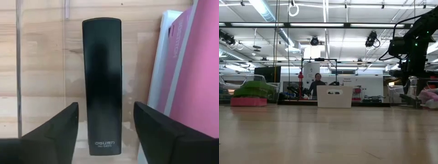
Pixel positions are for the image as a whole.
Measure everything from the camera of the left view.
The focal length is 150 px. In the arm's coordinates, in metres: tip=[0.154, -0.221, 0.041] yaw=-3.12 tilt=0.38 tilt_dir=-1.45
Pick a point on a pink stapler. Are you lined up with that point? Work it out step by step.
Pink stapler: at (204, 68)
Where the gripper would land: (107, 107)
Error right in the image: about 0.062 m
Error up in the image: about 0.028 m
Image right, in the arm's axes = (cos(yaw), sin(yaw)) = (cos(-3.12), sin(-3.12)) = (-1.000, -0.022)
Image up, in the arm's axes = (-sin(yaw), cos(yaw)) = (0.022, -1.000)
Move = error right * image right + error up * image up = 0.062 * (-1.000, -0.022) + 0.028 * (0.022, -1.000) = (-0.061, -0.029) m
Target = tip + move = (0.154, -0.221) + (-0.061, -0.029) = (0.093, -0.250) m
Distance to move = sqrt((-0.061)^2 + (-0.029)^2) = 0.068 m
Lined up (within 0.02 m)? 0.068 >= 0.02, so no
